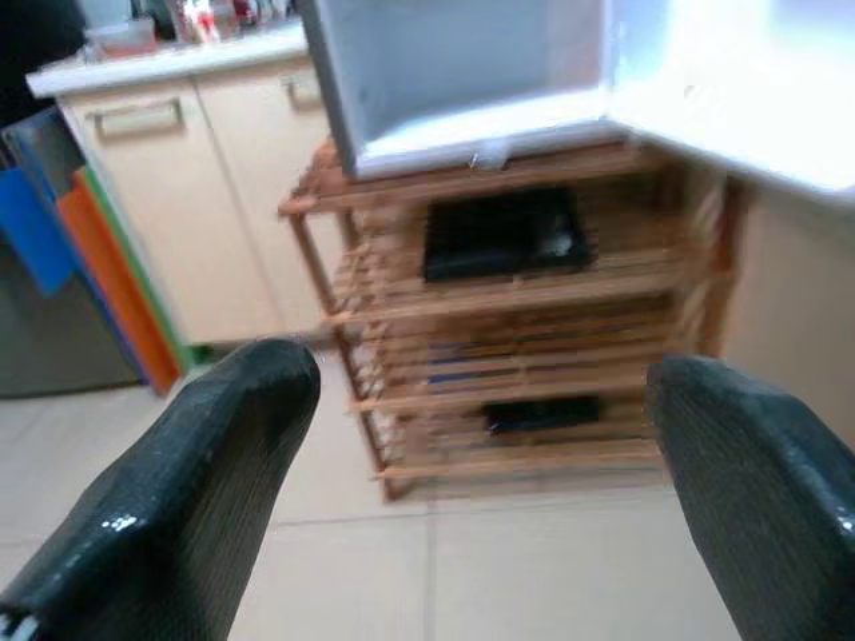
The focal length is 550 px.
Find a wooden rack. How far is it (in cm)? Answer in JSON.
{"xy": [432, 350], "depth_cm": 101.7}
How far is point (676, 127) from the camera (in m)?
0.482
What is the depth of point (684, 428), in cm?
8.8
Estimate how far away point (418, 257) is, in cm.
92.2
